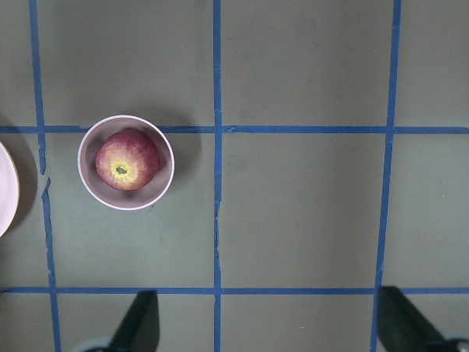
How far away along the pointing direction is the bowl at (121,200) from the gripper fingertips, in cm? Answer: ~31.3 cm
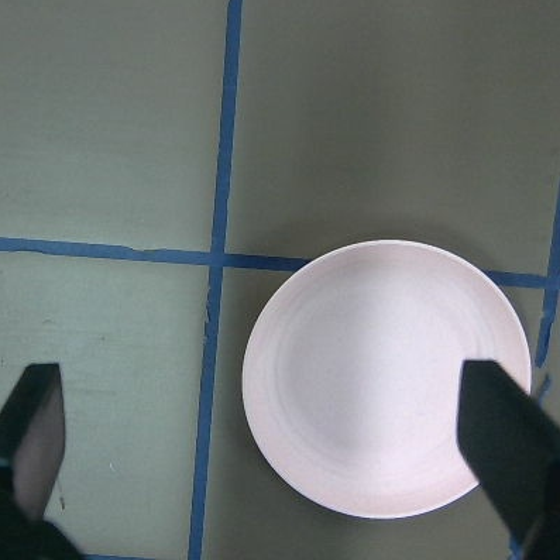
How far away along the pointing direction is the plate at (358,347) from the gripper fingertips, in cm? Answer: ~30.2 cm
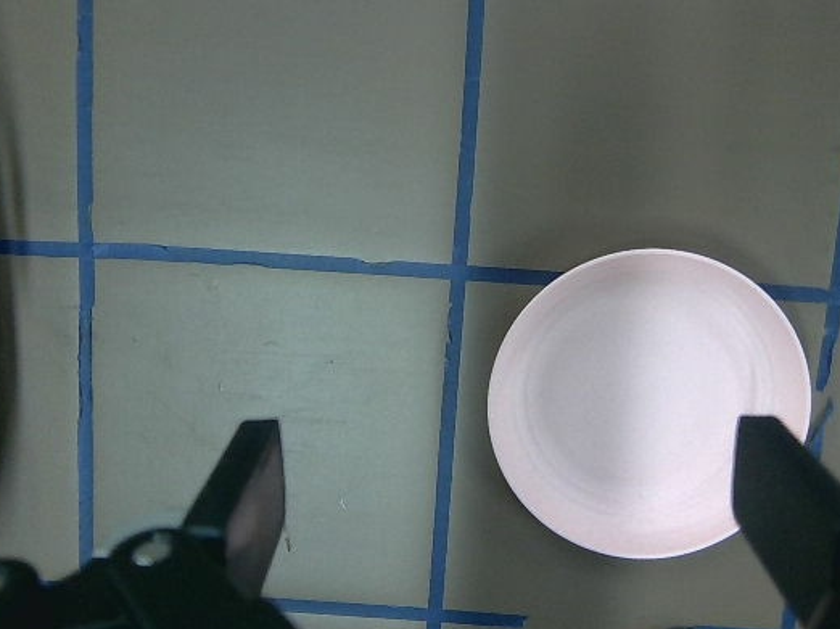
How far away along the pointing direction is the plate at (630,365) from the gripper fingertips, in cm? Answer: ~31.4 cm
